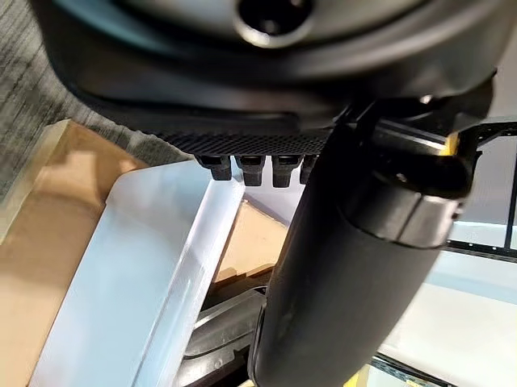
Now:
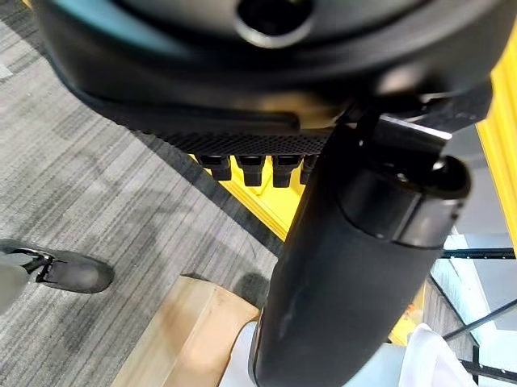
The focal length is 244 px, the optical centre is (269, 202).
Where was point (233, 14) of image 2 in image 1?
on the gripper
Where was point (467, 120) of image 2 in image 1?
on the gripper
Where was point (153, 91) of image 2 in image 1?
on the gripper
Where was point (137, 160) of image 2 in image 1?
out of view
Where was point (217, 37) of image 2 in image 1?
on the gripper
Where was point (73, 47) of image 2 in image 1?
on the gripper
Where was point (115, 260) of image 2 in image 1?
out of view
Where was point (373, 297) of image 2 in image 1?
on the gripper
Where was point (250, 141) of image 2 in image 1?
on the gripper
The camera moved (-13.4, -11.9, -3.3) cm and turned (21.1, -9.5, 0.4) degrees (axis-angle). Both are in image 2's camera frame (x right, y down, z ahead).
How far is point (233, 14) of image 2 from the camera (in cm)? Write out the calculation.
Match in image 1: it moves with the camera, so can't triangulate
Depth by eye ≈ 4.1 cm
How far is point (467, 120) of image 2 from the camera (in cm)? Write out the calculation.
Match in image 1: it moves with the camera, so can't triangulate
Depth by eye ≈ 5.2 cm
